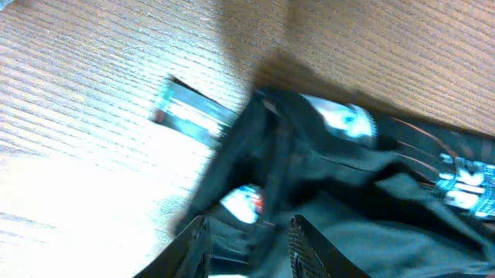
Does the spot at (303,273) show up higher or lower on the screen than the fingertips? Lower
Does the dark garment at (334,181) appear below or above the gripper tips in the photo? Above
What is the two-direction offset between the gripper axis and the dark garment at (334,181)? Right by 0.061 m and down by 0.033 m
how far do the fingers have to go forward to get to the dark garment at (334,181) 0.076 m
